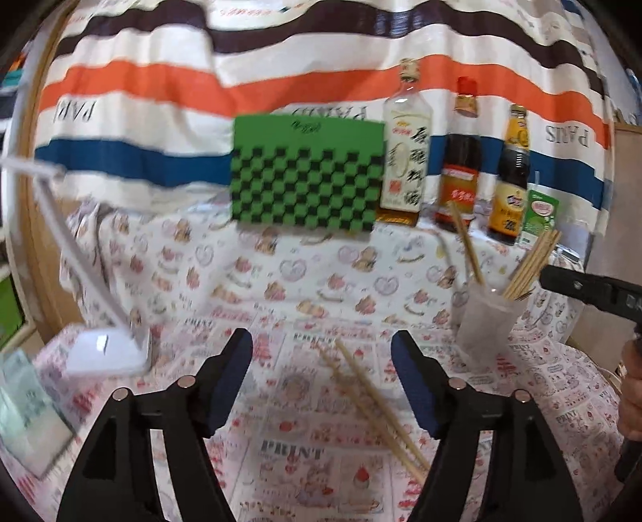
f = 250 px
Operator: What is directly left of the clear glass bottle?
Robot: the green checkered box
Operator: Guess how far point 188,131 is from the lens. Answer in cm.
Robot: 27.4
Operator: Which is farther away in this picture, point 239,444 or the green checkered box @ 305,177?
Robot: green checkered box @ 305,177
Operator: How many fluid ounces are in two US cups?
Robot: Two US cups hold 16 US fluid ounces.
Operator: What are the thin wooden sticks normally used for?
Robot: picking up food
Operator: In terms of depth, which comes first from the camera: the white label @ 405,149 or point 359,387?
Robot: point 359,387
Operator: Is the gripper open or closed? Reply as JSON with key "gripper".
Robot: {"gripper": "open"}
